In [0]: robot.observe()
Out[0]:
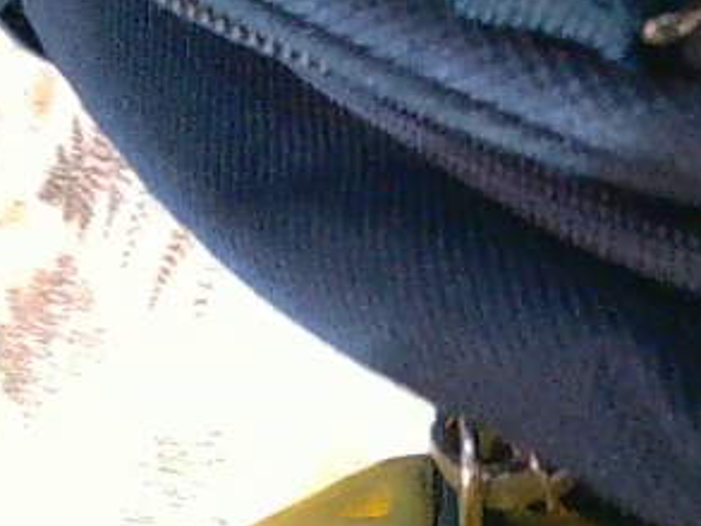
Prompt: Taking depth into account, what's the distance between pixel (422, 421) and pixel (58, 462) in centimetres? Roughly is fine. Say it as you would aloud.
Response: fifteen centimetres

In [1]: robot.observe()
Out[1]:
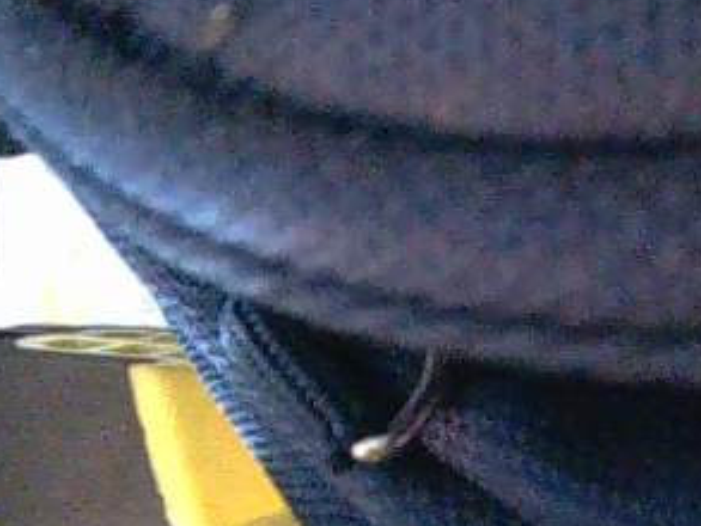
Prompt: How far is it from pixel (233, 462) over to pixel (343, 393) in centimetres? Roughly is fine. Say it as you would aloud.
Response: eight centimetres

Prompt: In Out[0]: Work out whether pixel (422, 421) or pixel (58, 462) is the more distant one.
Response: pixel (58, 462)

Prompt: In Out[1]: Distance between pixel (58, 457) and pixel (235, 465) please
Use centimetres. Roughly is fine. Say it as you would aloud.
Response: three centimetres

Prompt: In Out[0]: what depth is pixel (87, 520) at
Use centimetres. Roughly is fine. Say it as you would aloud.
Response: twenty-eight centimetres

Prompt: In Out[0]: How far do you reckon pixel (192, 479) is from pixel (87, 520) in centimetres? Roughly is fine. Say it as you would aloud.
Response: five centimetres

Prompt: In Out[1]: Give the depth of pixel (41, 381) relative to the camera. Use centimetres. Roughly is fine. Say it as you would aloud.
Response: fifteen centimetres

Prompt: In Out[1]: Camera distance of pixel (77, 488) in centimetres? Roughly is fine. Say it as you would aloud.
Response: fifteen centimetres

